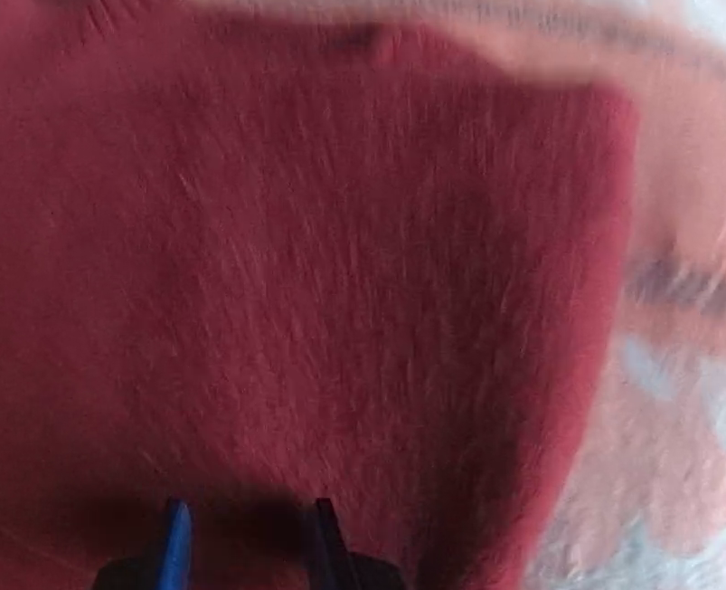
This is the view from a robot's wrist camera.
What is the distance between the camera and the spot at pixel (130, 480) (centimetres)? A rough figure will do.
about 13 centimetres
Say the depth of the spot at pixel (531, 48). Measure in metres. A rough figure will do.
about 0.19 metres
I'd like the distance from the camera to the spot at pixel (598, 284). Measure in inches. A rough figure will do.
about 5 inches
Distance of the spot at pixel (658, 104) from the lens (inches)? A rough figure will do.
about 7 inches
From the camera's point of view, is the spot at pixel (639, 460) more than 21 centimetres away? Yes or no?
no
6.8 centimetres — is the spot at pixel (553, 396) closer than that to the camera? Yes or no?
no
